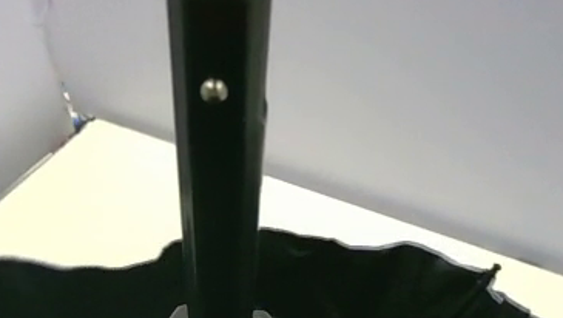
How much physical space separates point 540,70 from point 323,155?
234 millimetres

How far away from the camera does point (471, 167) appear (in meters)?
0.609

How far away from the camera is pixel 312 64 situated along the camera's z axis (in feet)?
2.070

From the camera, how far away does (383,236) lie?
665 millimetres

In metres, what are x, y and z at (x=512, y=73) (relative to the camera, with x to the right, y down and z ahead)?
(0.176, -0.064, 0.538)

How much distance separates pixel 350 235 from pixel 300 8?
0.222 meters

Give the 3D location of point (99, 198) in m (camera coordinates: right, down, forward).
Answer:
(-0.203, 0.044, 0.732)

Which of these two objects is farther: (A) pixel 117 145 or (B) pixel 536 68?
(A) pixel 117 145

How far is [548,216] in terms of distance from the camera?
59.9 cm

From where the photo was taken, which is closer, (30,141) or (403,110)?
(403,110)

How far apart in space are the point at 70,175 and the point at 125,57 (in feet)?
0.486

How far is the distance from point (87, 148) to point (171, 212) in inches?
6.45

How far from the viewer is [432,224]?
0.671 m

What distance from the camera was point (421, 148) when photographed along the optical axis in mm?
626

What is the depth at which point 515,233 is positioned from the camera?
0.627 m

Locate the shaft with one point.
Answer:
[219, 179]

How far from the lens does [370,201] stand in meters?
0.697

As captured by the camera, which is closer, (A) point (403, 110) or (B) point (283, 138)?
(A) point (403, 110)
